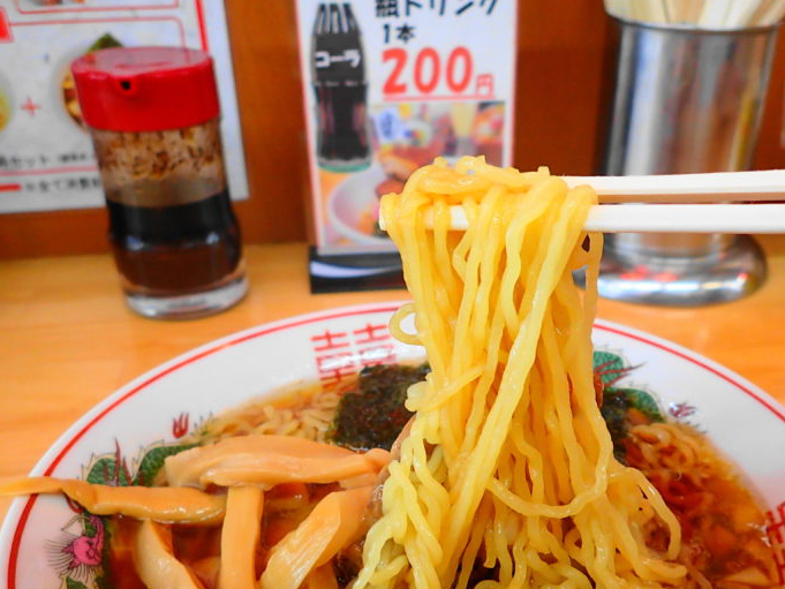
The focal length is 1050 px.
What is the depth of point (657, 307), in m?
0.571
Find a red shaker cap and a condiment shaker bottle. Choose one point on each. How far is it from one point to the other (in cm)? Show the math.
Red shaker cap: at (146, 88), depth: about 46.1 cm
Condiment shaker bottle: at (164, 179), depth: about 50.4 cm
Gap across the image: about 3.0 cm
Depth gap = 50.4 - 46.1 = 4.3 cm
Total distance = sqrt(gap across the image^2 + depth gap^2) = sqrt(3.0^2 + 4.3^2) = 5.2 cm
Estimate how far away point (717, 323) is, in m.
0.558
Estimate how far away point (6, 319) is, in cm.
54.8
